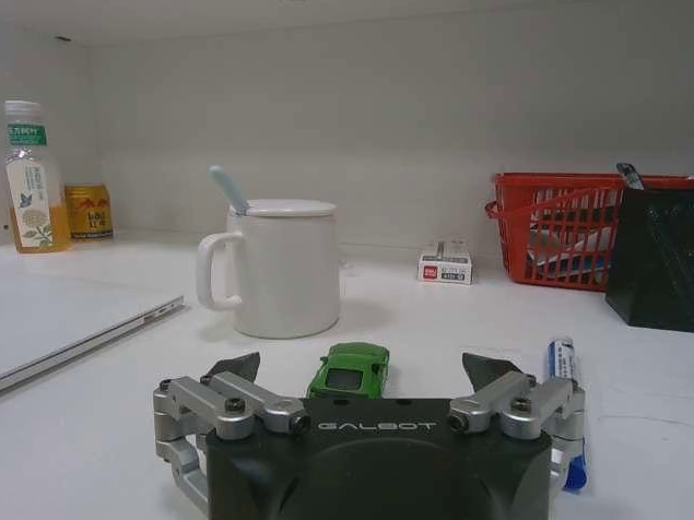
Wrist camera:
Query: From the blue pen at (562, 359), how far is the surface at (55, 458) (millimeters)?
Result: ~274 millimeters
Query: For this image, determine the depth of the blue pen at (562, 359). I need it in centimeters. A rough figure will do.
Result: ~26 centimeters
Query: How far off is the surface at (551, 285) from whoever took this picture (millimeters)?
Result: ~462 millimeters
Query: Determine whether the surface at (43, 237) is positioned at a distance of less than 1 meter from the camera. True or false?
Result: true
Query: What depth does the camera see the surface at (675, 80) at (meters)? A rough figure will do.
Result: ~0.51 meters
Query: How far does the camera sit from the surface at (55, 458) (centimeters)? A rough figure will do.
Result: ~19 centimeters
